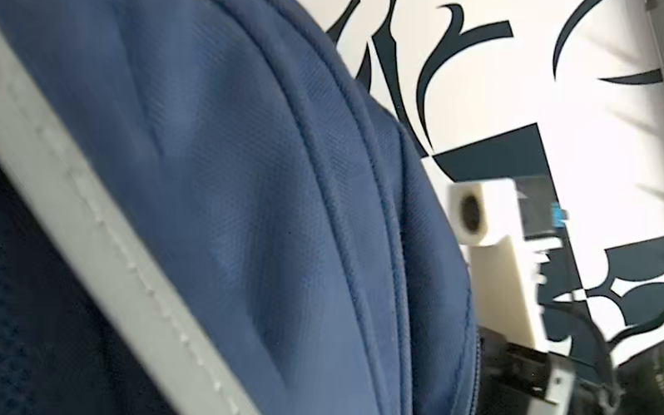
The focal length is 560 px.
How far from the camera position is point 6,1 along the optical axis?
7.5 cm

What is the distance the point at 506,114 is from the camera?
708 millimetres

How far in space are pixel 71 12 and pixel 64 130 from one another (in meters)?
0.020

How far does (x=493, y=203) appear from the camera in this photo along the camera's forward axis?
27.8 centimetres

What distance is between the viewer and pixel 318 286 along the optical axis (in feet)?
0.334

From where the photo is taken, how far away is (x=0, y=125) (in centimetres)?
7.0

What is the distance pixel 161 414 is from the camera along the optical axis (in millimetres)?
86

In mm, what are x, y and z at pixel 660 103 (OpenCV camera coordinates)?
(371, -110, 646)

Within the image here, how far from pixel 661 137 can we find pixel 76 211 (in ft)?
2.352

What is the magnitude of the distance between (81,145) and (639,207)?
726 mm

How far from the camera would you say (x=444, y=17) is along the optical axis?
2.319ft

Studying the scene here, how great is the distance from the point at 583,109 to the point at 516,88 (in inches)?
3.17

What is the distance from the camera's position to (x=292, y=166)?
0.106m

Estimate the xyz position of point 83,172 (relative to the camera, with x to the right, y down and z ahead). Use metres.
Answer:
(-0.033, -0.004, 0.072)

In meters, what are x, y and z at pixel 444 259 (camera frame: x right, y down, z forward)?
(0.034, 0.015, 0.171)

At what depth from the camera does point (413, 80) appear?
2.419 ft
